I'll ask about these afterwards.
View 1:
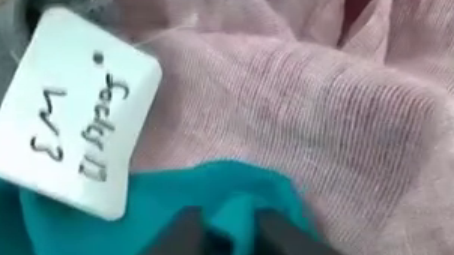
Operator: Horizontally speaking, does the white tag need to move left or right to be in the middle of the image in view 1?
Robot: right
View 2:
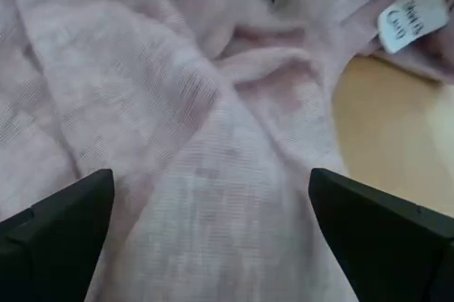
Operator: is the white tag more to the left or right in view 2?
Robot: right
